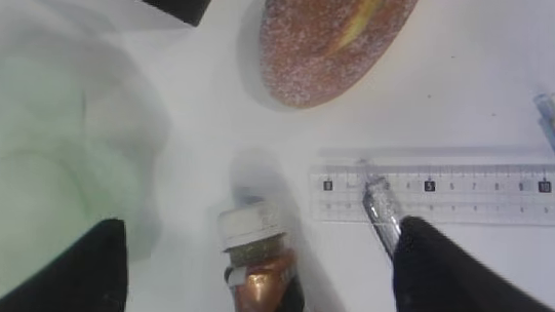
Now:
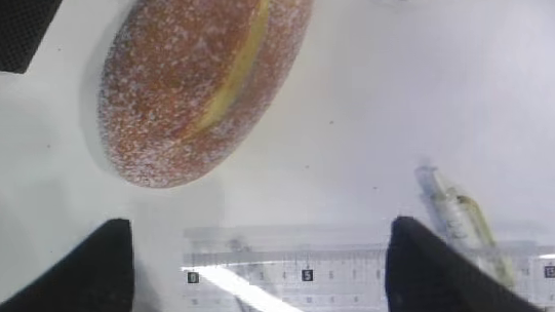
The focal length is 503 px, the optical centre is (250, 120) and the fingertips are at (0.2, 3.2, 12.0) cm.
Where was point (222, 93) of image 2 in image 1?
[358, 18]
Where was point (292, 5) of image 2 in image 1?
out of view
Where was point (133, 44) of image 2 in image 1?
out of view
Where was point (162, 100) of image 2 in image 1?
[311, 21]
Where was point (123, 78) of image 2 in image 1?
[282, 7]
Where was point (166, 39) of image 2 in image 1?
out of view
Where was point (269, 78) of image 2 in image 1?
[398, 1]
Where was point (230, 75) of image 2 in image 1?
[365, 2]
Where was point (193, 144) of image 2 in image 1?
[333, 59]
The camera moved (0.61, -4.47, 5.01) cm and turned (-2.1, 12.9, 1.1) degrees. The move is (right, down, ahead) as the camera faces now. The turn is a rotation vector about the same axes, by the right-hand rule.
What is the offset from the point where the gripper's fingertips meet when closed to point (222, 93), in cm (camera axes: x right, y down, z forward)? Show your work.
Match in image 1: (358, 18)
Lens distortion: small
Without the rotation = (358, 18) rotated by (2.1, -12.9, -1.1) degrees = (241, 0)
Parallax in y = 0 − 93 = -93 px
Pixels from centre = 0 − 120 = -120 px
Depth = (focal length × move down − pixels from centre × move ahead) ÷ parallax = (503 × (-4.47) − (-120) × 5.01) ÷ (-93) = (-2248.41 − (-601.2)) ÷ (-93) = -1647.21 ÷ (-93) = 17.7 cm
Right of the camera = (x − centre x) × depth ÷ focal length = (222 − 250) × 17.7 ÷ 503 = -1.0 cm
Down from the camera = (y − centre y) × depth ÷ focal length = (93 − 120) × 17.7 ÷ 503 = -1.0 cm
From the fingertips = (right, down, depth) − fingertips = (-1.0, -1.0, 17.7) − (0.2, 3.2, 12.0) = (-1.2, -4.2, 5.7) cm
Between the fingers? no
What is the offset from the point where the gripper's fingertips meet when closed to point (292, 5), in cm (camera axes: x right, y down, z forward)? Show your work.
Match in image 1: out of view, so can't triangulate
Depth ≈ 17.8 cm
Right of the camera = (x − centre x) × depth ÷ focal length = (292 − 250) × 17.8 ÷ 503 = 1.5 cm
Down from the camera = (y − centre y) × depth ÷ focal length = (5 − 120) × 17.8 ÷ 503 = -4.1 cm
From the fingertips = (right, down, depth) − fingertips = (1.5, -4.1, 17.8) − (0.2, 3.2, 12.0) = (1.3, -7.3, 5.8) cm
Between the fingers? no
